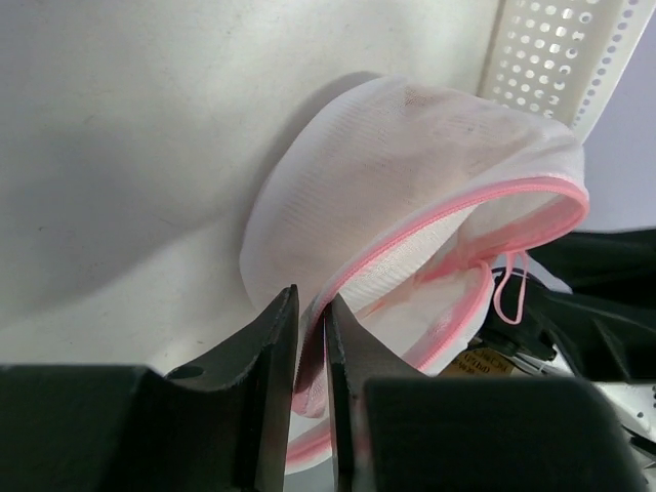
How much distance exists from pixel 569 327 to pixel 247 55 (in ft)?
0.664

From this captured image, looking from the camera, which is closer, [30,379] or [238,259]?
[30,379]

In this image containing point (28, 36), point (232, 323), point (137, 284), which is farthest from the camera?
point (232, 323)

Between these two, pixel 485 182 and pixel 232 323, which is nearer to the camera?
pixel 485 182

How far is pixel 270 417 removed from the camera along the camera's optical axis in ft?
0.268

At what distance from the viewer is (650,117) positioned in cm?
55.1

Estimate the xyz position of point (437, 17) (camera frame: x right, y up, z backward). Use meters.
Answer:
(0.070, 0.145, -0.250)

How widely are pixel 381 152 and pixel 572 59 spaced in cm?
21.3

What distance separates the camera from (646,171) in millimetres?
575

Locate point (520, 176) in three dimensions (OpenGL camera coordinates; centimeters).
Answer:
(6.3, 2.3, -13.0)

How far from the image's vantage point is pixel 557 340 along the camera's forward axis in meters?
0.214

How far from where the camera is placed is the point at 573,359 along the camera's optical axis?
0.725 ft

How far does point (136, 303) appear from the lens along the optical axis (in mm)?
164

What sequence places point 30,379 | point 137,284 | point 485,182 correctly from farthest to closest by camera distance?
point 137,284
point 485,182
point 30,379

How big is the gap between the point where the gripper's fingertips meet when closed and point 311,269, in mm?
24

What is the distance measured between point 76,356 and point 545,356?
1.448ft

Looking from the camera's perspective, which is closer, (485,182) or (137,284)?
(485,182)

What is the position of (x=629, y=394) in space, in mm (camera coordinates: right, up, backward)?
(352, -168, -459)

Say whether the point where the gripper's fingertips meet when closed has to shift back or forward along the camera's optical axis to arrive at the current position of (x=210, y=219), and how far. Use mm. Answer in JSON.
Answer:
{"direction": "forward", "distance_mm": 26}

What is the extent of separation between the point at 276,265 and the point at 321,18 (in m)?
0.110

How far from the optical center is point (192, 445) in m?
0.047

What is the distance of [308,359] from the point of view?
0.437ft

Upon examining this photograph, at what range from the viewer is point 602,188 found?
0.618 metres

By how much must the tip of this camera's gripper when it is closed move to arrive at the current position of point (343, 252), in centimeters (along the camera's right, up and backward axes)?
(1.3, 1.6, -1.6)

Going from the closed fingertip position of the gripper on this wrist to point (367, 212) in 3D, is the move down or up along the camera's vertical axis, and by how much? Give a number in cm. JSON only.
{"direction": "up", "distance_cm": 3.3}

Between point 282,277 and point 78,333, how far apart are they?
82 mm

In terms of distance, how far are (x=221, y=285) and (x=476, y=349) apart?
819 mm
